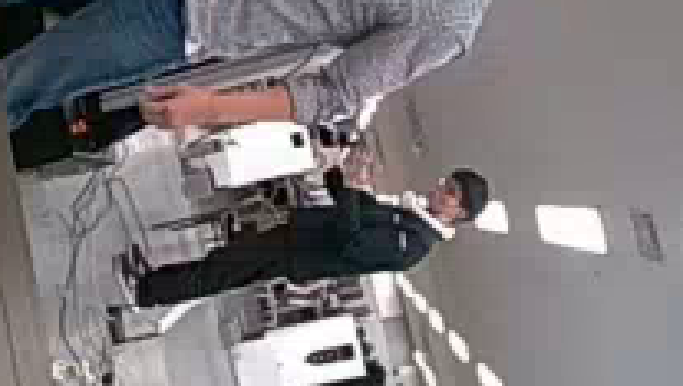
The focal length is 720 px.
Relative to the camera, pixel column 377, row 219 sits at a depth of 11 ft.
In terms of distance to the camera, between pixel column 417, row 4 and pixel column 272, row 357 the larger belongs to pixel column 272, row 357.
The distance of pixel column 542, row 61 from pixel column 265, row 324 is about 10 ft.
